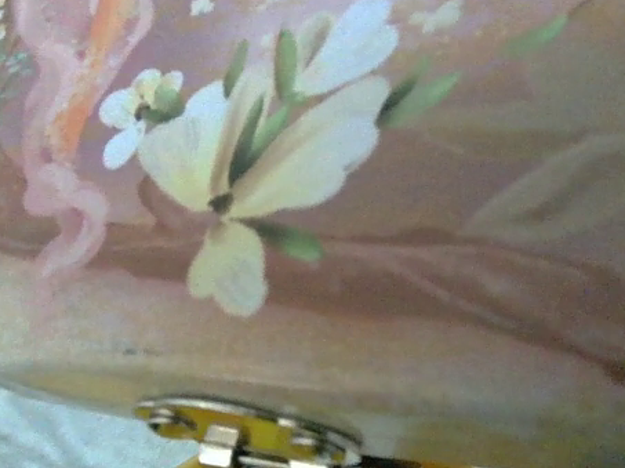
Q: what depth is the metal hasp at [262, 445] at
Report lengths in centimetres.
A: 6.0 cm
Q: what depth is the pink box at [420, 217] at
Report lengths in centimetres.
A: 5.4 cm
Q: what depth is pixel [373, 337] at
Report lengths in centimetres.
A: 5.2 cm
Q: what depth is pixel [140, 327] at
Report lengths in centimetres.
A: 6.0 cm
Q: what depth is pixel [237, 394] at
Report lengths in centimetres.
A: 5.6 cm
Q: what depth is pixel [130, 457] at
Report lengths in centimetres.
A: 24.7 cm
